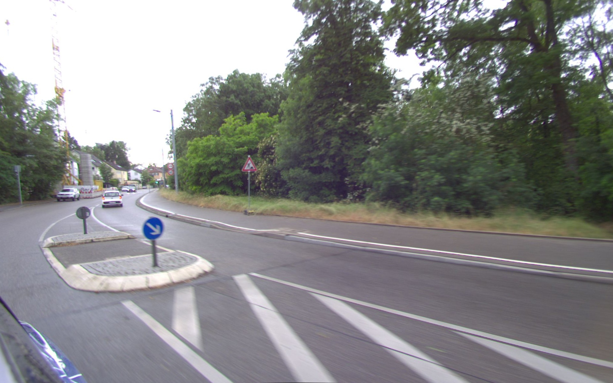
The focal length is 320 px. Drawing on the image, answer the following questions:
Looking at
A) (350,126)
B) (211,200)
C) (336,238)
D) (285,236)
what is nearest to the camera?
(336,238)

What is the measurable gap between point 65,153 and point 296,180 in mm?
40515

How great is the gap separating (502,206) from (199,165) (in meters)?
20.1

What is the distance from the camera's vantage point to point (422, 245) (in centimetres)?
810

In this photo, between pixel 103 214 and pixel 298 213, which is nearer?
pixel 298 213

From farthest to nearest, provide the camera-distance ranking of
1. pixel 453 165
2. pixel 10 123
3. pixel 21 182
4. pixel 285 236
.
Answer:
pixel 21 182 > pixel 10 123 > pixel 453 165 > pixel 285 236

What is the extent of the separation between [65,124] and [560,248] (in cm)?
6185

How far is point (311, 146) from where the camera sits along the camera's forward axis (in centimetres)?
1971

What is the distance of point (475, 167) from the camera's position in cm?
1205

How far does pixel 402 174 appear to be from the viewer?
44.9 feet

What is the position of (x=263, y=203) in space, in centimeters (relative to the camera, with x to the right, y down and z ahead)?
(-241, 82, 2020)

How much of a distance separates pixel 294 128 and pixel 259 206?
6015 mm

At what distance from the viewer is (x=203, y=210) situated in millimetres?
21252

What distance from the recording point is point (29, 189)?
4162 cm

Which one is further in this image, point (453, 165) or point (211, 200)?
point (211, 200)

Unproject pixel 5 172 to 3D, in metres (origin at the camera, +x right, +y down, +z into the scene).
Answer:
(-29.22, -1.68, 31.44)

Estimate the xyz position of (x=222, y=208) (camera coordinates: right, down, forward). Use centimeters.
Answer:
(-503, 113, 2011)

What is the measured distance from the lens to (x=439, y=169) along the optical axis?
44.1 feet

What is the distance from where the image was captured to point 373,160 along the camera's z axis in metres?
14.4

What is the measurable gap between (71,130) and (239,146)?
4113cm

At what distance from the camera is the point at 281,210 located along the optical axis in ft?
51.5

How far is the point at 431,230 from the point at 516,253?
3.15 metres
